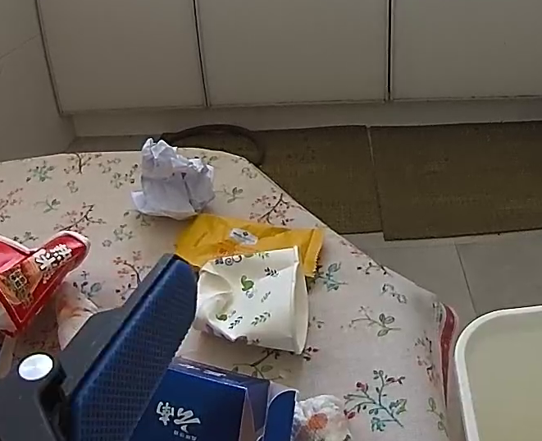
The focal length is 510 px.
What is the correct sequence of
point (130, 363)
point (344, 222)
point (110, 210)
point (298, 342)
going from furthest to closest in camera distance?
point (344, 222)
point (110, 210)
point (298, 342)
point (130, 363)

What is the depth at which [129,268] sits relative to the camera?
1.394ft

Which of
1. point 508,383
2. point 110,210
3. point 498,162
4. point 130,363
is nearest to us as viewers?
point 130,363

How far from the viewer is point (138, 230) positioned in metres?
0.472

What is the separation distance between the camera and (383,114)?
1079mm

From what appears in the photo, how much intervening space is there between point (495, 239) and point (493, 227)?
0.100 feet

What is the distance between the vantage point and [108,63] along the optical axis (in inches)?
42.16

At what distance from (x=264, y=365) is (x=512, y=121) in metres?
0.959

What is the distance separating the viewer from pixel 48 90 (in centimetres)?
110.8

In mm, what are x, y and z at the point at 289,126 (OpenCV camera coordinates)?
(41, -212, 1132)

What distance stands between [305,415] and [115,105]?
1010 mm

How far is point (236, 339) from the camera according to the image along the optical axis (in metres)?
0.333

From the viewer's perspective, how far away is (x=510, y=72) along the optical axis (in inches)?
37.80

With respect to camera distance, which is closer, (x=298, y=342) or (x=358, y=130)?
(x=298, y=342)

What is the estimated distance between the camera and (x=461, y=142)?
1024 mm

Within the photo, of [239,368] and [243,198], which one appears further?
[243,198]

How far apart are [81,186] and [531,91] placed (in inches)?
36.75

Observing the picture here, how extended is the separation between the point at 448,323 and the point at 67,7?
100.9cm

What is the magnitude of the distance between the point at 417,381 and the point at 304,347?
0.265ft

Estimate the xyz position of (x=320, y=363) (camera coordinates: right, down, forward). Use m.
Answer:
(0.029, 0.098, 0.336)

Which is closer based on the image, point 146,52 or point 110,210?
point 110,210

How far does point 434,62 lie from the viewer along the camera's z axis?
0.973 metres

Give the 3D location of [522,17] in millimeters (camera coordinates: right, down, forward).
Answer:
(508, -410, 881)
